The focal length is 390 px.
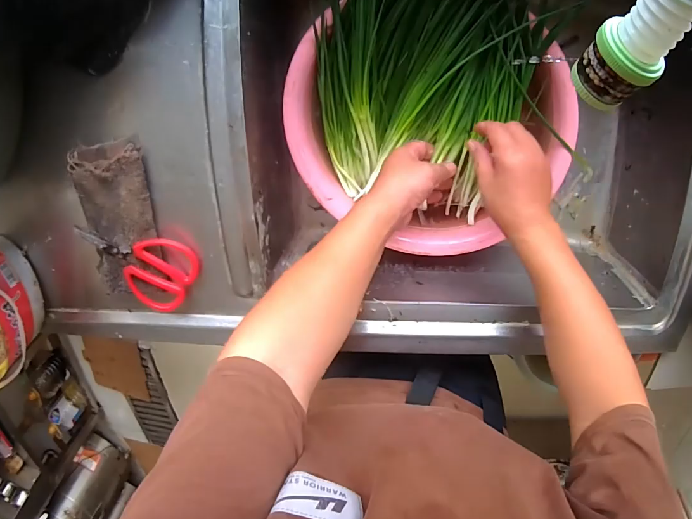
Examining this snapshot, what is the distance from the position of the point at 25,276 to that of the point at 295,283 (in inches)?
17.40

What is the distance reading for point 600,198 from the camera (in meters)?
0.538

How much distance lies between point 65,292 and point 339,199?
0.480 meters

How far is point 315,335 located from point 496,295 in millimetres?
234

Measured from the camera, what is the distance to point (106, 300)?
0.552 meters

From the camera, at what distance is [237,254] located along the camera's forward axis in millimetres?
421

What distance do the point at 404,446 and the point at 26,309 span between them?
0.550 metres

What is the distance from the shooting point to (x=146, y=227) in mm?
401

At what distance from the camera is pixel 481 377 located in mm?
578

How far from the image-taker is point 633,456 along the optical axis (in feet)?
0.708

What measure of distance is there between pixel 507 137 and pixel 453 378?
0.348 metres

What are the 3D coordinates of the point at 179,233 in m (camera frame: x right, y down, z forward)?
(-0.190, -0.034, 0.421)

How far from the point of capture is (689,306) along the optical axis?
37.9cm

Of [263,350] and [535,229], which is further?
[535,229]

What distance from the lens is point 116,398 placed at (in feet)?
5.599

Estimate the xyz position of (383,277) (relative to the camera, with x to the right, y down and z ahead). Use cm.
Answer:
(4.8, 2.3, 50.3)

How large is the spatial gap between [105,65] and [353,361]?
0.528 metres

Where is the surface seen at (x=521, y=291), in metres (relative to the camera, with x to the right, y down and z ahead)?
(0.217, 0.035, 0.449)

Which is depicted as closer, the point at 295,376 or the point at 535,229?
the point at 295,376

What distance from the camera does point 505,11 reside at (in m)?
0.356
